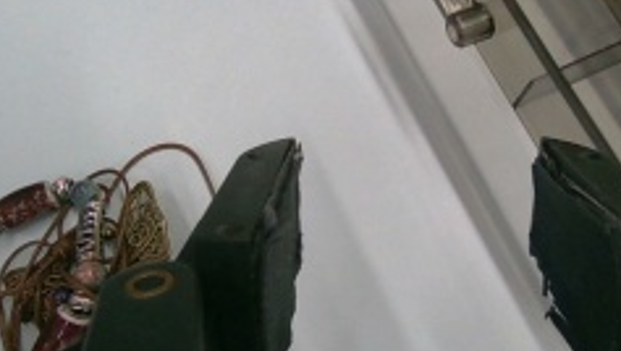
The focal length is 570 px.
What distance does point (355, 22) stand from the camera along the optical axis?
0.20 meters

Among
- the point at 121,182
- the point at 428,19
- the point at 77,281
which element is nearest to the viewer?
the point at 77,281

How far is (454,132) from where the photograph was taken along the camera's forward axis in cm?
19.1

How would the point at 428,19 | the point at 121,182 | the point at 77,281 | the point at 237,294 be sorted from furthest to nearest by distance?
the point at 428,19 → the point at 121,182 → the point at 77,281 → the point at 237,294

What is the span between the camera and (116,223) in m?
0.17

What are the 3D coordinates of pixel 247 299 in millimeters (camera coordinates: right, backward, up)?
(-8, -74, -16)

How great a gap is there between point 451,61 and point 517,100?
50 mm

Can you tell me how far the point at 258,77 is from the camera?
0.637 feet

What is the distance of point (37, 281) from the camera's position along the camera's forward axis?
161 millimetres

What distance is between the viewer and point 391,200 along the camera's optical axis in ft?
0.60

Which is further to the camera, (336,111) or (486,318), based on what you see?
(336,111)

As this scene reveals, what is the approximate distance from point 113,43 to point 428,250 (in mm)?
124

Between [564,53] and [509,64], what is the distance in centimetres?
6.8

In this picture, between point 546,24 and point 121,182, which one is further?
point 546,24

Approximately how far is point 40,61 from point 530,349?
18.0cm

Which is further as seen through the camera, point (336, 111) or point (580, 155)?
point (336, 111)

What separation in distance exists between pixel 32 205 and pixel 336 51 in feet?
0.35

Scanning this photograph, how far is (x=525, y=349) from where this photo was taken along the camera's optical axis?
0.551 feet

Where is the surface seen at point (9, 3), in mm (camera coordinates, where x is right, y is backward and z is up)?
(-100, -199, 58)

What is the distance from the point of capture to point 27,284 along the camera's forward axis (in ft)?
0.53

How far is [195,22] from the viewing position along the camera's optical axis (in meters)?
0.20

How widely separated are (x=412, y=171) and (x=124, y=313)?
13.1cm

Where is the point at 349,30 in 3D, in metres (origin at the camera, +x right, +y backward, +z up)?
(0.015, -0.202, 0.052)
